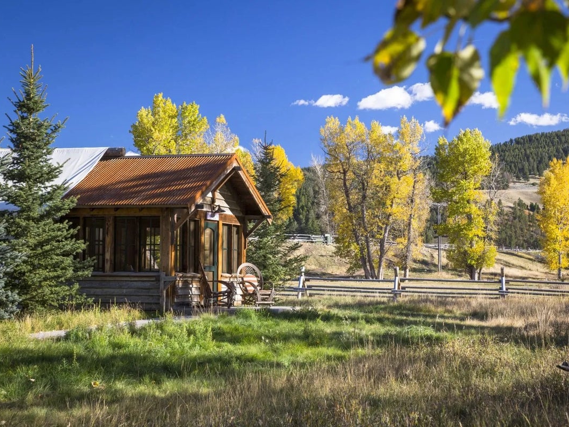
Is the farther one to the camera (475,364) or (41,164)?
(41,164)

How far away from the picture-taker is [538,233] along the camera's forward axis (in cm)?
7762

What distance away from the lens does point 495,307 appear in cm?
1680

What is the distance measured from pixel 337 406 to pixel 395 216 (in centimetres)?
2833

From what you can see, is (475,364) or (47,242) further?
(47,242)

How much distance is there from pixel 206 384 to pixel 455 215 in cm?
3011

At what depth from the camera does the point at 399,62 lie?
987 millimetres

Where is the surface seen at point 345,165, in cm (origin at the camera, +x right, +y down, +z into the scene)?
(370, -291, 3346)

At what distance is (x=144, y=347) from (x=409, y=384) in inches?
185

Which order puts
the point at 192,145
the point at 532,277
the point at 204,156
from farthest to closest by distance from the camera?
the point at 532,277
the point at 192,145
the point at 204,156

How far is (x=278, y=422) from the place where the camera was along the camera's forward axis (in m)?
4.87

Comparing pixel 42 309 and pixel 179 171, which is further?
pixel 179 171

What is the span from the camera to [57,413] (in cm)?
568

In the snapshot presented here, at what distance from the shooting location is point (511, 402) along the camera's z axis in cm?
516

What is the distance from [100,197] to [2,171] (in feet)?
10.00

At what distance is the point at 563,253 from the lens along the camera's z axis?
132 ft

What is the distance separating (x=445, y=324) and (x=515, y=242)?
66548 millimetres

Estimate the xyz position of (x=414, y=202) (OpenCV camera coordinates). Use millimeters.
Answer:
(8087, -712, 34395)

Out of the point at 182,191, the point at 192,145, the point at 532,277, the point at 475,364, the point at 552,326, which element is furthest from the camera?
the point at 532,277

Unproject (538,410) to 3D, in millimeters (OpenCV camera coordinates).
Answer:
(2251, 1743, 4874)

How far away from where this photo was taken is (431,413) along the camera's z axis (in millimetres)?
5132

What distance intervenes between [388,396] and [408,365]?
1403mm

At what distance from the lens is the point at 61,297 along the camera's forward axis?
1310 cm
